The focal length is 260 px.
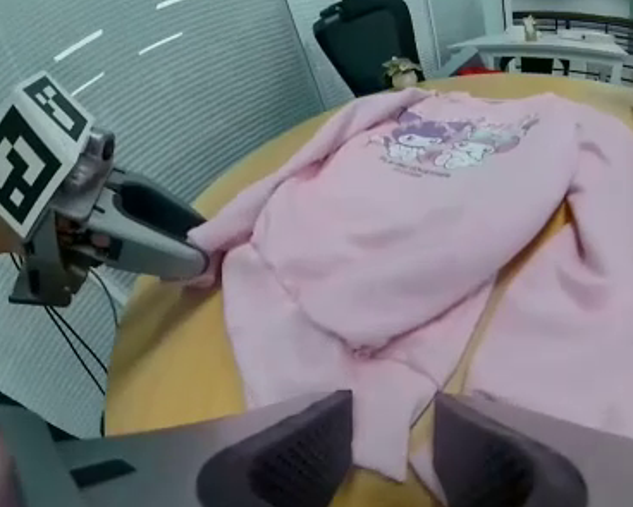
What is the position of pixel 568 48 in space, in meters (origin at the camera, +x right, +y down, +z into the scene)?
(1.120, -1.068, 0.687)

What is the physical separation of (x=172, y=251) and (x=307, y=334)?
0.13m

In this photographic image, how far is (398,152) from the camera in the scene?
23.2 cm

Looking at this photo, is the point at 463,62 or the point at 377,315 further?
the point at 463,62

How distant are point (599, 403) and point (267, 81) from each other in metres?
1.20

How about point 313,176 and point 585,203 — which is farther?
point 313,176

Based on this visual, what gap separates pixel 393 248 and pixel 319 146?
17.7 centimetres

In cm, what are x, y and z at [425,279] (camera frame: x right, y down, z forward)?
(5.7, 1.4, 12.8)

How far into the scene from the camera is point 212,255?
235mm

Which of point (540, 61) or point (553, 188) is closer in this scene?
point (553, 188)

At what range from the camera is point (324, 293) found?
5.83 inches

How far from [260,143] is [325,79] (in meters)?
0.42

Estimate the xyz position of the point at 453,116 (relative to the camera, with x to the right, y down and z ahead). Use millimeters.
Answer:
(149, -165, 253)

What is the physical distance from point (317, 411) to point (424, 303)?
0.07 metres

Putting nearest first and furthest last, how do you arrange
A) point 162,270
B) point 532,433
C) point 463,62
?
point 532,433 → point 162,270 → point 463,62

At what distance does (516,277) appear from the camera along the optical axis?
116 millimetres

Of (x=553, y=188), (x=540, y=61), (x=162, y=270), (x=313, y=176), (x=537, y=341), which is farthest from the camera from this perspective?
(x=540, y=61)

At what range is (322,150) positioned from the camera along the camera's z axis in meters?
0.28

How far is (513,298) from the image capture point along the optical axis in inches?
4.35

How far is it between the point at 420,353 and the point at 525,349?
5.7cm

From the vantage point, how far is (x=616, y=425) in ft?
0.18

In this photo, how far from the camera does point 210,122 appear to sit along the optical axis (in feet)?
2.94

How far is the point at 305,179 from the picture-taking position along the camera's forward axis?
0.25 metres
